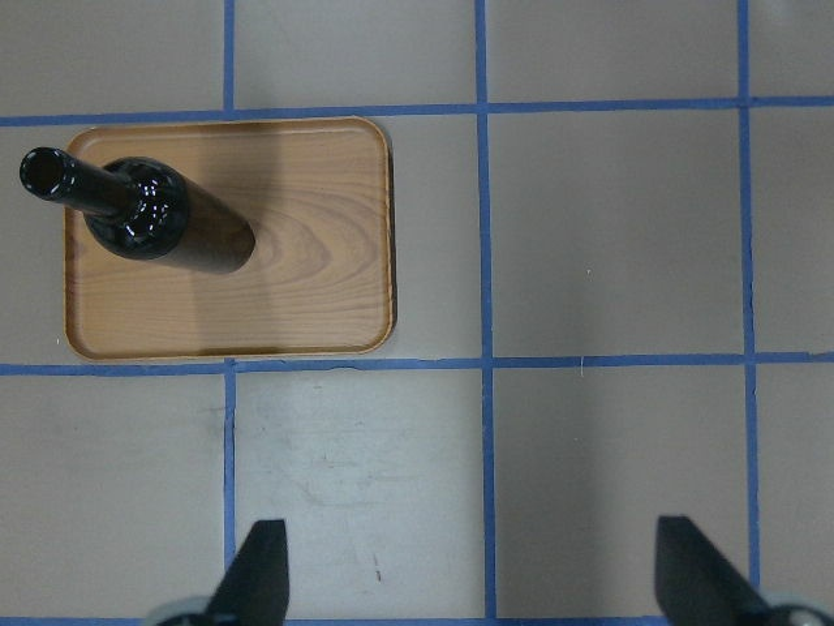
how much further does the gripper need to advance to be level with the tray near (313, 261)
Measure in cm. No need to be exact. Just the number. 41
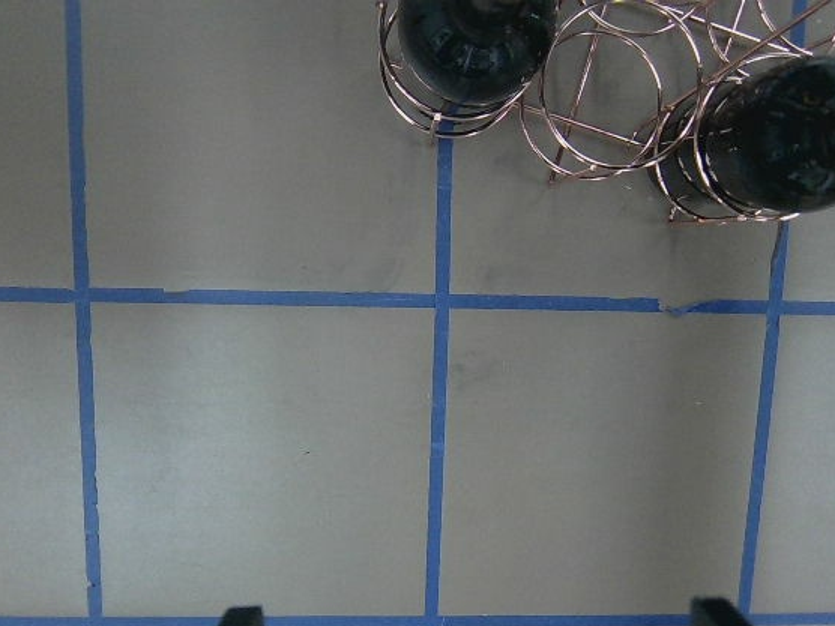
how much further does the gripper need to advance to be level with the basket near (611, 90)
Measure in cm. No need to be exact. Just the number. 32
